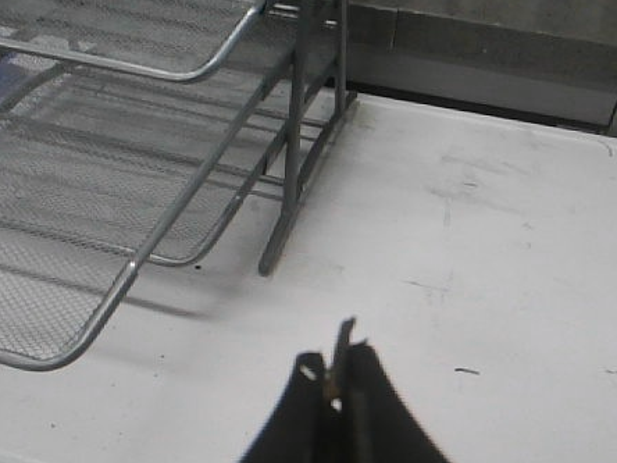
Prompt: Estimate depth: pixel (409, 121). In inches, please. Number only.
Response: 26.8

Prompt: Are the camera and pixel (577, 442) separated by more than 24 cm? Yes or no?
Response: yes

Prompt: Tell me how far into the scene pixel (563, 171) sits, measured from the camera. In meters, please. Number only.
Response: 0.630

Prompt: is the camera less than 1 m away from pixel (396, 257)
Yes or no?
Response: yes

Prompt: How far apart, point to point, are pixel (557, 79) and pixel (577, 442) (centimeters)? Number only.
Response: 38.3

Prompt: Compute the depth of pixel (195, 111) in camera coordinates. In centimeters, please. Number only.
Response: 64.8

